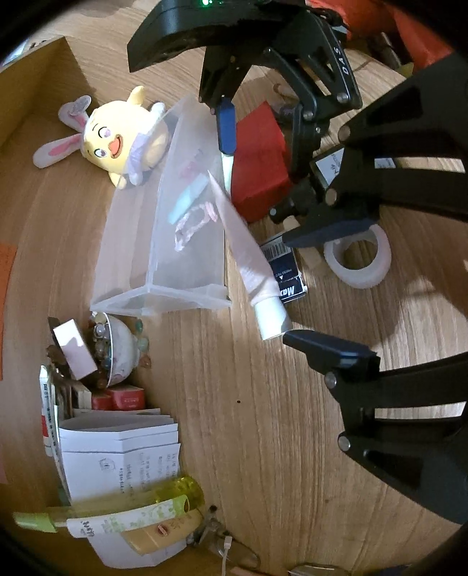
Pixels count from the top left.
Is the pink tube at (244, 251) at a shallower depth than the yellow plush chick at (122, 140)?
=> Yes
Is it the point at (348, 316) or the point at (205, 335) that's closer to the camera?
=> The point at (348, 316)
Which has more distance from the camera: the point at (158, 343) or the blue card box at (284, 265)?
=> The point at (158, 343)
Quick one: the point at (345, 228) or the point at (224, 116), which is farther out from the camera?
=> The point at (224, 116)
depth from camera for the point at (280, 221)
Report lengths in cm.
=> 14.6 cm
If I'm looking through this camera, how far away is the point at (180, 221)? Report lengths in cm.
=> 15.9 cm
